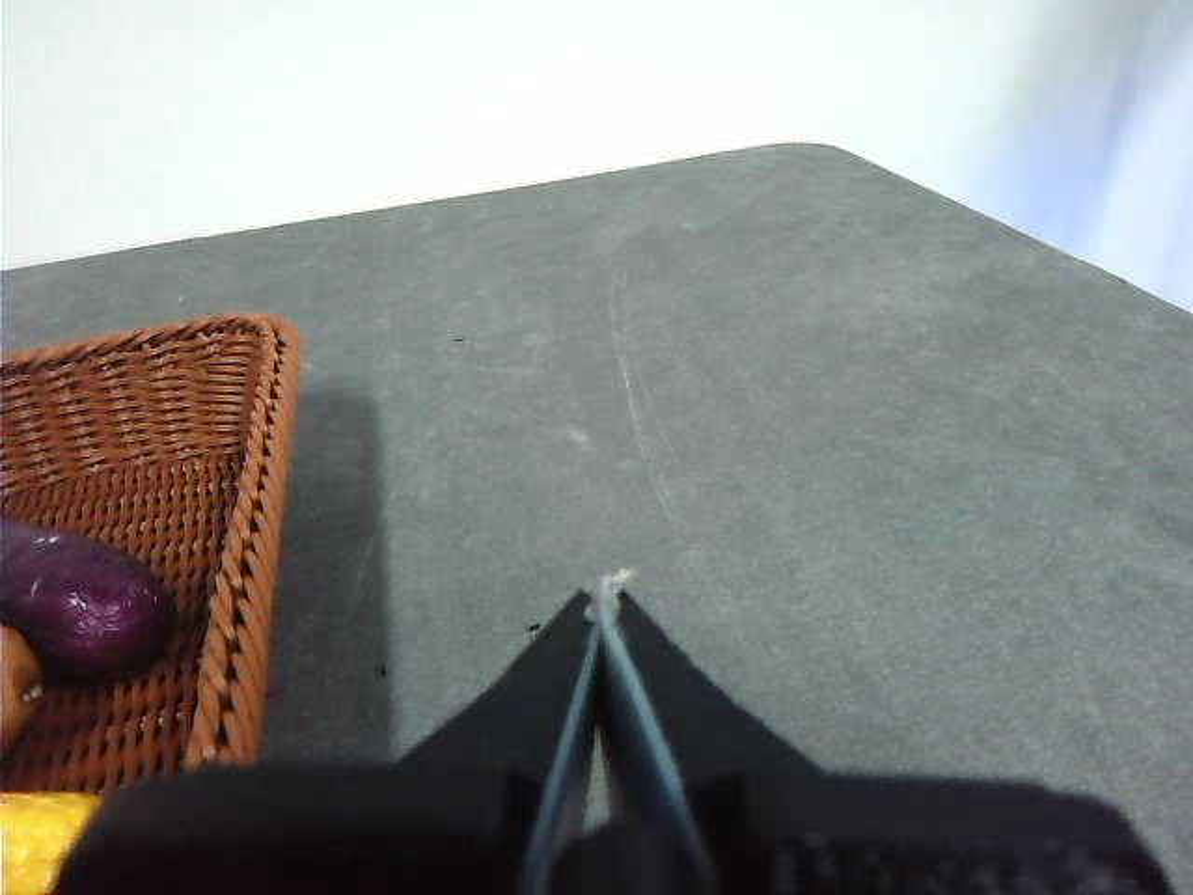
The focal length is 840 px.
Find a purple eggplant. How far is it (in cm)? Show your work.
Position in the image: (88, 606)
Endpoints: (63, 676), (94, 542)
Size in the image = sqrt((94 - 63)^2 + (676 - 542)^2) = 138 px
True size: about 4.1 cm
Depth = focal length * true size / size in the image = 840 * 4.1 / 138 = 25.0 cm
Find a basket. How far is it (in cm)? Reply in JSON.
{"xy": [146, 437], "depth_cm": 37.6}
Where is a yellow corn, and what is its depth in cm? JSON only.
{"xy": [40, 821], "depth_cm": 19.8}
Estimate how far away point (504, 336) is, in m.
0.487
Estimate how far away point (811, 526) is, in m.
0.327
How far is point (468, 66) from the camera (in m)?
0.667
